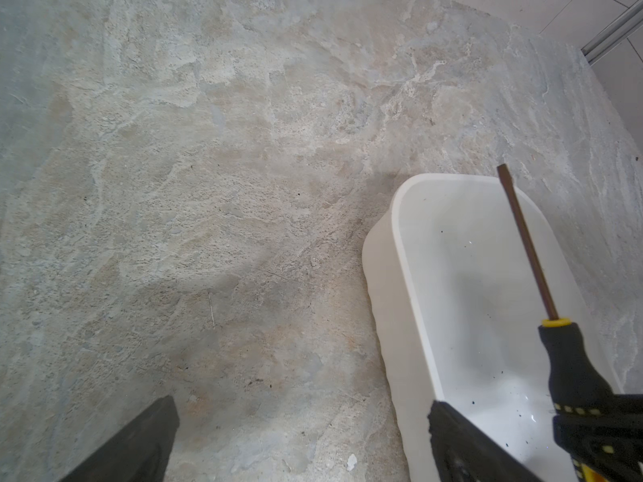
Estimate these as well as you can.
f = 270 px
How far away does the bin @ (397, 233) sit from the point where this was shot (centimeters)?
17.7
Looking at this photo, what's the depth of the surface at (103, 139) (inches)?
7.4
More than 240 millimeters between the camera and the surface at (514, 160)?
yes
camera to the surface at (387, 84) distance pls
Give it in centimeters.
32.7
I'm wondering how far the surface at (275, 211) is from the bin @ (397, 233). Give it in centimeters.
9.7
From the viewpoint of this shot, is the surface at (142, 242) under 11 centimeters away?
no
